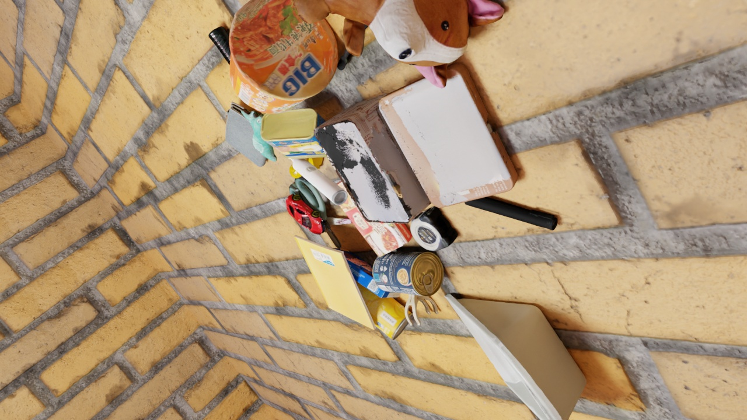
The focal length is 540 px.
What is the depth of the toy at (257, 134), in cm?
97.7
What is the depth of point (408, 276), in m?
0.909
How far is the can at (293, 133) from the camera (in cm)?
86.4
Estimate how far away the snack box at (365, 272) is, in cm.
106.0
